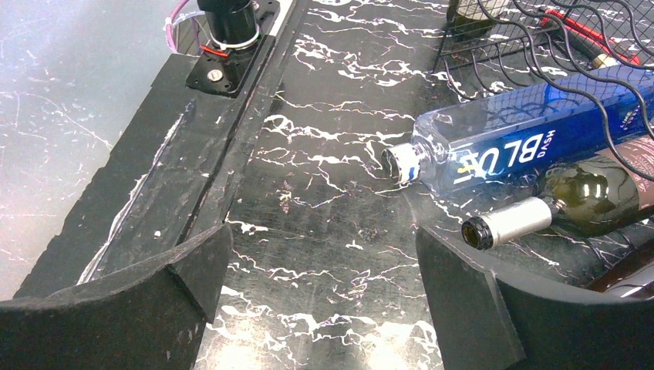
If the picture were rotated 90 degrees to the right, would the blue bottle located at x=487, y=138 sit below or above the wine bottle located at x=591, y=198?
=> above
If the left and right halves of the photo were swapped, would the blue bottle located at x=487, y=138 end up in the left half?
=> yes
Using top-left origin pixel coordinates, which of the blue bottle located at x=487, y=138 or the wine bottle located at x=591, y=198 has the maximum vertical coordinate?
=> the wine bottle
